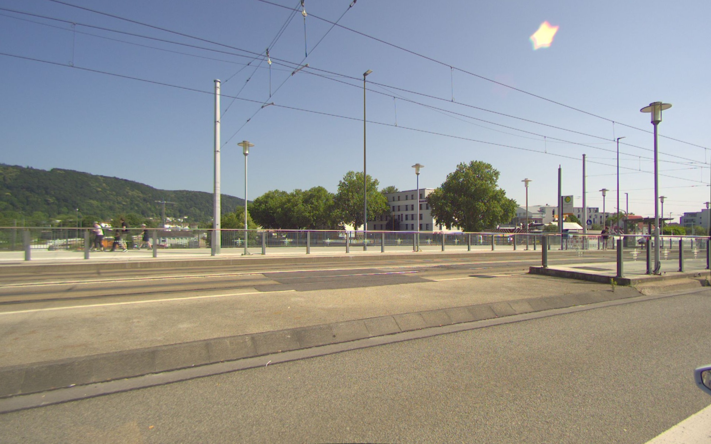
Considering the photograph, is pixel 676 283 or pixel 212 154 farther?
pixel 212 154

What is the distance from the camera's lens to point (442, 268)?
1108cm

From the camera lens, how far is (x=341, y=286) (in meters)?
7.48

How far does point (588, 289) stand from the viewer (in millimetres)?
7928

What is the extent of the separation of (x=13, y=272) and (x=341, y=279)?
326 inches

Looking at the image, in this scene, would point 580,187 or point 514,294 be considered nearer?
point 514,294

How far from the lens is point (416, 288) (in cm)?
751

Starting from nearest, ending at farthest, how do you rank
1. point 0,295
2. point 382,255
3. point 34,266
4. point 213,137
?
1. point 0,295
2. point 34,266
3. point 382,255
4. point 213,137

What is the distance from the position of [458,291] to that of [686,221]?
71432 mm

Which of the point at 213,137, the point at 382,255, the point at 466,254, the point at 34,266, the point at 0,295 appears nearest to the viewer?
the point at 0,295

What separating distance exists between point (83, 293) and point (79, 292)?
0.11m

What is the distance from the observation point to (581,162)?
39.3m

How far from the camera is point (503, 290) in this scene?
24.7 ft

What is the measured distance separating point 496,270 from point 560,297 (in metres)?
3.87

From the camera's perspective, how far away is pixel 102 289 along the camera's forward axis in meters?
7.06

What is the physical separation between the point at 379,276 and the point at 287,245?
18462mm

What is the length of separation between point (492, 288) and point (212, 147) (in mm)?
18202

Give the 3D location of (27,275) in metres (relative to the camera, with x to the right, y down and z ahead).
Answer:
(-7.80, 1.15, 8.61)

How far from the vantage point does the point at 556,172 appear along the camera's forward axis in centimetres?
5105

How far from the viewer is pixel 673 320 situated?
19.5 feet

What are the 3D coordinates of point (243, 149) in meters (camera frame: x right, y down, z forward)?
(-4.66, -2.94, 14.88)

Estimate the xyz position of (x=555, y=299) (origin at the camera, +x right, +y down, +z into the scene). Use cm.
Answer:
(384, 141, 711)

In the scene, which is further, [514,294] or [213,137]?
[213,137]
